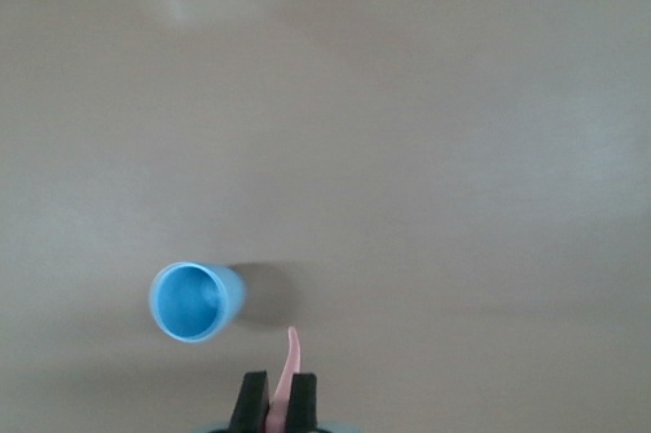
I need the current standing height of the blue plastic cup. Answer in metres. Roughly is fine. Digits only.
0.10
